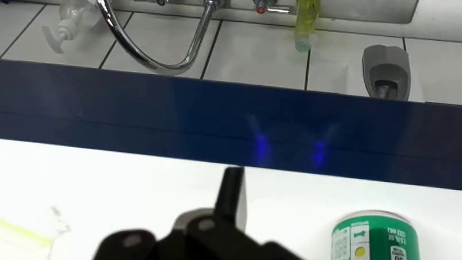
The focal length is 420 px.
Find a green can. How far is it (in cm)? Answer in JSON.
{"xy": [374, 234], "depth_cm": 26.1}
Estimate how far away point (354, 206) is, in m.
0.272
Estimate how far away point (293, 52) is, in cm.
88.4
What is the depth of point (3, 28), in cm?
89.8
